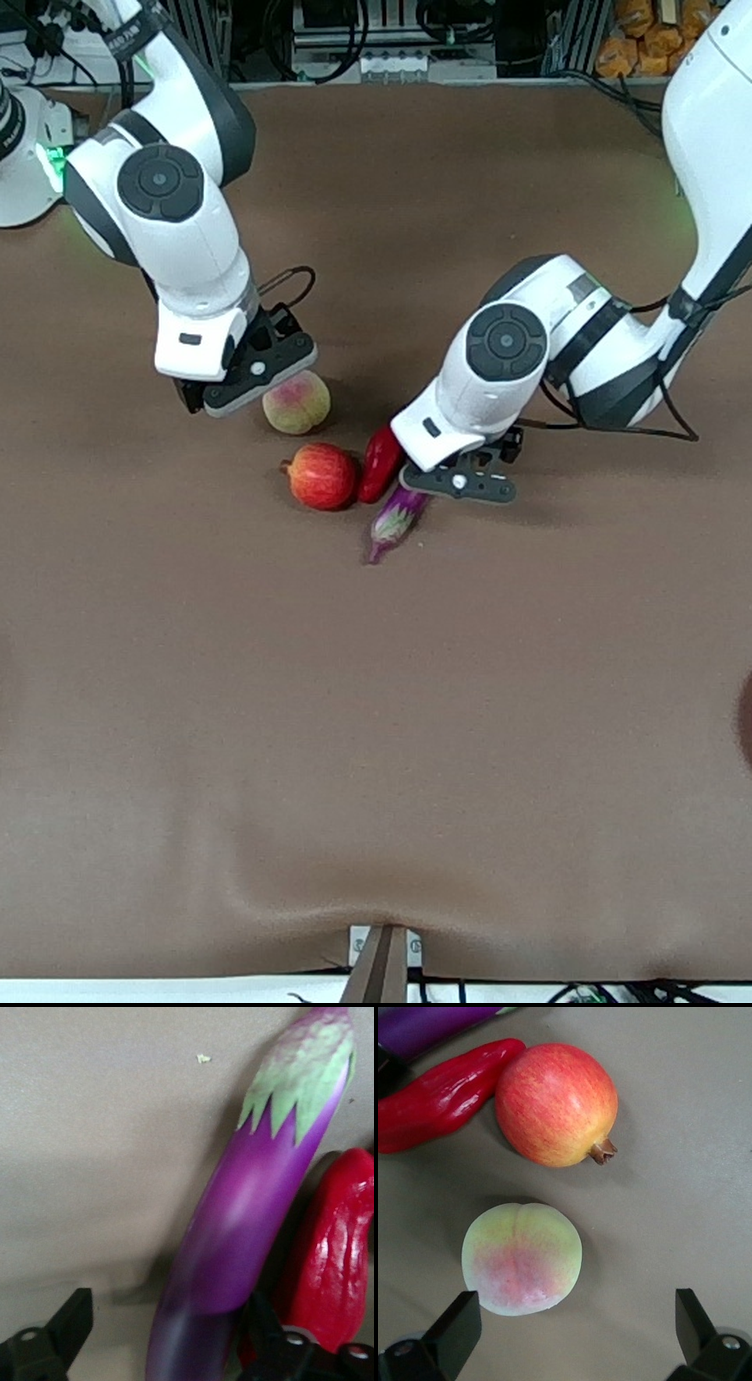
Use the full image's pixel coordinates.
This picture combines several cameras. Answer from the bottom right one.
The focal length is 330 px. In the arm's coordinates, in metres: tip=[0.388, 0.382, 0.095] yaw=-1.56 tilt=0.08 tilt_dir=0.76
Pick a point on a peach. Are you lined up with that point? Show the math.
Peach: pixel (522, 1260)
Spot straight below the gripper: (592, 1246)
Gap right in the picture ~ -0.037 m
Gap up in the picture ~ 0.008 m, ignoring height (the point only appears below the landing spot because of the viewpoint)
Picture right, in the arm's axes = (cos(yaw), sin(yaw)) = (cos(-1.56), sin(-1.56)) = (0.011, -1.000)
Picture up, in the arm's axes = (-sin(yaw), cos(yaw)) = (1.000, 0.011)
Move = gap right * picture right + gap up * picture up = -0.037 * (0.011, -1.000) + 0.008 * (1.000, 0.011) = (0.008, 0.037) m
New position = tip + move = (0.388, 0.382) + (0.008, 0.037) = (0.396, 0.419) m
Length of the move = sqrt(0.008**2 + 0.037**2) = 0.038 m
Lined up (within 0.02 m)? 0.038 >= 0.02, so no
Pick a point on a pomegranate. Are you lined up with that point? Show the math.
Pomegranate: pixel (556, 1105)
Spot straight below the gripper: (592, 1246)
Gap right in the picture ~ -0.013 m
Gap up in the picture ~ 0.098 m
Picture right, in the arm's axes = (cos(yaw), sin(yaw)) = (cos(-1.56), sin(-1.56)) = (0.011, -1.000)
Picture up, in the arm's axes = (-sin(yaw), cos(yaw)) = (1.000, 0.011)
Move = gap right * picture right + gap up * picture up = -0.013 * (0.011, -1.000) + 0.098 * (1.000, 0.011) = (0.098, 0.014) m
New position = tip + move = (0.388, 0.382) + (0.098, 0.014) = (0.486, 0.396) m
Length of the move = sqrt(0.098**2 + 0.014**2) = 0.099 m
Lined up (within 0.02 m)? 0.099 >= 0.02, so no
